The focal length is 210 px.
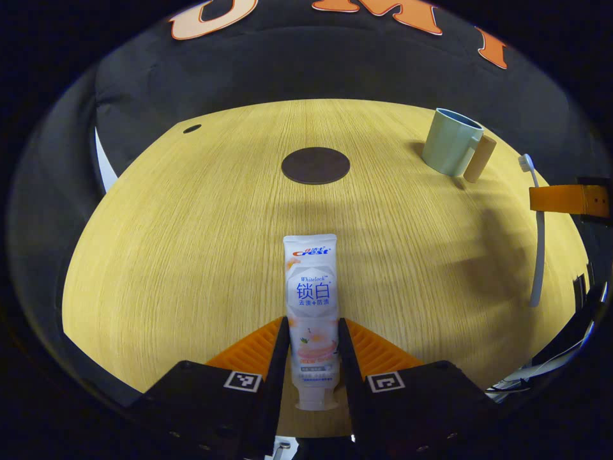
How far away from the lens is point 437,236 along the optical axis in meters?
0.192

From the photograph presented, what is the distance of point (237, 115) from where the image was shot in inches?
17.90

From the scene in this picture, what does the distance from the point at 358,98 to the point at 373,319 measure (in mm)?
655

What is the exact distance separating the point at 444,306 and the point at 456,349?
0.171 feet

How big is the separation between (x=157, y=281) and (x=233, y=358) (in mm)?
162

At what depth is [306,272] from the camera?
13.0 cm

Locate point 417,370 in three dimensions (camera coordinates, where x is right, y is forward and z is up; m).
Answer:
(0.048, 0.059, -0.070)

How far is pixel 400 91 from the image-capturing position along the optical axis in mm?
444

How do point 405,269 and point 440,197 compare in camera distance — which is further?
point 440,197

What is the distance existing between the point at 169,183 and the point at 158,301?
22.7cm

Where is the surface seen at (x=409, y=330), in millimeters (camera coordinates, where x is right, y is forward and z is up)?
(86, 137, -96)

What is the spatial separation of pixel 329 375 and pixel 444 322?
4.54 inches

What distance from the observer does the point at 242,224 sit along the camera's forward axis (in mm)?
219

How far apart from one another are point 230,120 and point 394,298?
0.556 metres

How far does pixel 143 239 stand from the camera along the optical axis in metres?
0.218

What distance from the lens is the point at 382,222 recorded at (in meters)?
0.208

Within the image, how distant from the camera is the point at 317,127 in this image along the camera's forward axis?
36.0 cm

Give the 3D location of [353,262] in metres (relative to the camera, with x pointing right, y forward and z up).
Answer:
(0.043, 0.182, -0.034)

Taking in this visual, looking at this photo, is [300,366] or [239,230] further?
[239,230]

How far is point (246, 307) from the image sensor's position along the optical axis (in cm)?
16.2

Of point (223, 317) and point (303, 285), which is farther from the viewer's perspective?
point (223, 317)

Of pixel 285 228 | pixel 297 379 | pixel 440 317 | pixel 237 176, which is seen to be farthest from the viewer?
pixel 237 176

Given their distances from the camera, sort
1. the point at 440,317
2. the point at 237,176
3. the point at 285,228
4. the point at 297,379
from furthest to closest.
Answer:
the point at 237,176 → the point at 285,228 → the point at 440,317 → the point at 297,379
